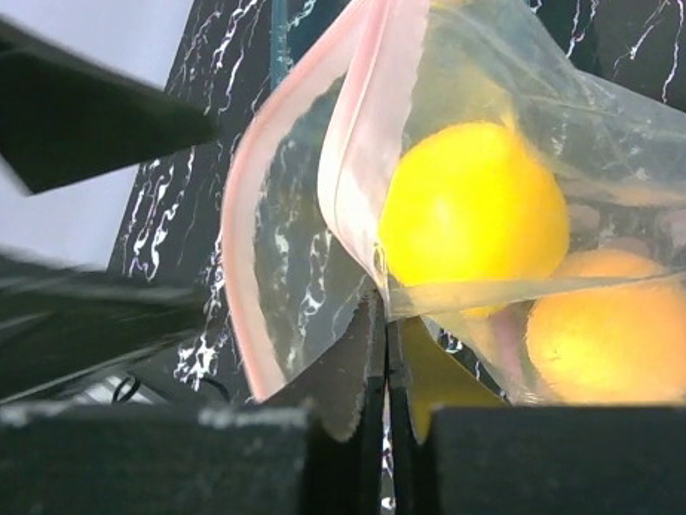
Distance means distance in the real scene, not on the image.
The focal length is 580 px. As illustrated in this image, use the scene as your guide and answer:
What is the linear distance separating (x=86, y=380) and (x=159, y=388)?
563 millimetres

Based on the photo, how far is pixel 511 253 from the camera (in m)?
0.199

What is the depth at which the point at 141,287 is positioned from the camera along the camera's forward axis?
13.9 cm

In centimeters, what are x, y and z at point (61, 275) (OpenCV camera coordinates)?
(-6.2, 0.4, 13.3)

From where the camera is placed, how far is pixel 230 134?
2.259ft

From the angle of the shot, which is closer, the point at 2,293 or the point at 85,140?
the point at 2,293

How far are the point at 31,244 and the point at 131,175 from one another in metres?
0.151

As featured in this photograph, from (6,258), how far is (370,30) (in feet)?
0.325

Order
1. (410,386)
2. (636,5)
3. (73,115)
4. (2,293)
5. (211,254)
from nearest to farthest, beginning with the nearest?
(410,386), (2,293), (73,115), (636,5), (211,254)

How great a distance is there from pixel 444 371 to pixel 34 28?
80.4 cm

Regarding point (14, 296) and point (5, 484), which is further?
point (14, 296)

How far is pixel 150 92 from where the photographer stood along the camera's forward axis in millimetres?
202

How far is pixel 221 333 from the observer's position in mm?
629

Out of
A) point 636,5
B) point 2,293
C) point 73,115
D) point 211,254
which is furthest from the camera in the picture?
point 211,254

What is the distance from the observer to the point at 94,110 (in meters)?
0.202

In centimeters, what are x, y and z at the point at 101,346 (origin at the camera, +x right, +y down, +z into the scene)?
(-5.6, 2.1, 14.3)

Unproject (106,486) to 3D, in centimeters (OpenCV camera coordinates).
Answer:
(-1.3, 1.2, 3.3)

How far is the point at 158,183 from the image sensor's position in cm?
76.9

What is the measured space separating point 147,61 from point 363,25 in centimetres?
76.6

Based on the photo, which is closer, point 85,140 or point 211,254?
point 85,140

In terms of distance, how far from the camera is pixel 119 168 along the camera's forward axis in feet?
0.717

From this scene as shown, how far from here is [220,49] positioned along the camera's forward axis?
2.424 feet

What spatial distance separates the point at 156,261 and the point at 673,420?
744mm
